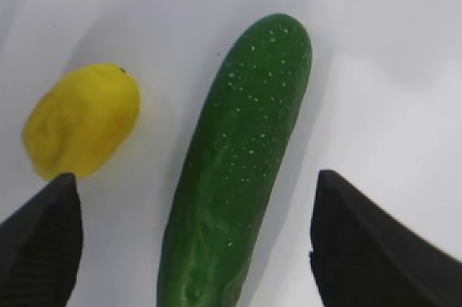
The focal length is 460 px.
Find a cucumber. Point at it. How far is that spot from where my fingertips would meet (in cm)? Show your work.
Where the fingertips would meet: at (193, 203), depth ~ 12.1 cm
Cucumber: at (249, 114), depth ~ 20.3 cm
Forward = object depth - fingertip depth = 20.3 - 12.1 = 8.2 cm
Right of the fingertips ~ 2.4 cm
Down from the fingertips ~ -2.2 cm
Total distance = sqrt(forward**2 + right**2 + down**2) = sqrt(8.2**2 + 2.4**2 + (-2.2)**2) = 8.8 cm
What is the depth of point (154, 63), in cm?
25.9
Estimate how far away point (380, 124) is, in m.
0.23
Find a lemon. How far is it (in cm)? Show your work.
Pixel: (86, 116)
Edge pixels: (36, 170), (126, 74)
Span in pixels = sqrt((126 - 36)**2 + (170 - 74)**2) = 132 px
Actual span ~ 6.4 cm
Depth = focal length * actual span / span in pixels = 460 * 6.4 / 132 = 22.3 cm
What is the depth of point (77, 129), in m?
0.22
